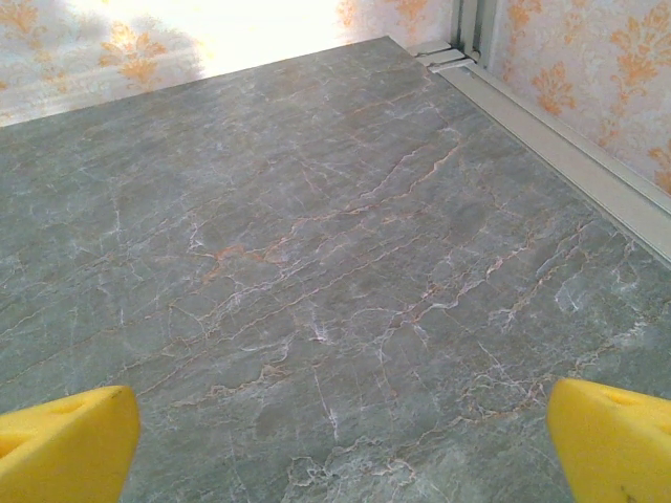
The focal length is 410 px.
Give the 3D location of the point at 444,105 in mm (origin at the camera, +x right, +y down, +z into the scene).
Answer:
(83, -113, 324)

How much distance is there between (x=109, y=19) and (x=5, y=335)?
0.292 meters

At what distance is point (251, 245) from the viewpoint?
237 mm

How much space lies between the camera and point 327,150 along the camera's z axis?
11.70 inches

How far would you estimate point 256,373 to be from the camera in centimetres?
18.1

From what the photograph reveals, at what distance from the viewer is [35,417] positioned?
0.248 feet

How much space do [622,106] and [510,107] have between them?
0.081 m

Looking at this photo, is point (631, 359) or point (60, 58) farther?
point (60, 58)

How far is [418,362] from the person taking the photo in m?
0.176

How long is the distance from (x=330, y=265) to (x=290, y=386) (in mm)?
69

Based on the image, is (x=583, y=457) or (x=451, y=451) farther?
(x=451, y=451)

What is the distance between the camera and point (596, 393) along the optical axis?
0.080 meters

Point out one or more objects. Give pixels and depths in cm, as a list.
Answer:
- pale strip [566, 156]: 29.4 cm

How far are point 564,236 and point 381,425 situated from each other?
5.51 inches

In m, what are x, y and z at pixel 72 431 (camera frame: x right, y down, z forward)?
(-0.048, 0.033, 0.073)

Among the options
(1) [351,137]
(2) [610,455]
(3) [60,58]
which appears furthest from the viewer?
(3) [60,58]

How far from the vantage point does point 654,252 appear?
226 millimetres

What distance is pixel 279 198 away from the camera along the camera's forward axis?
0.870ft
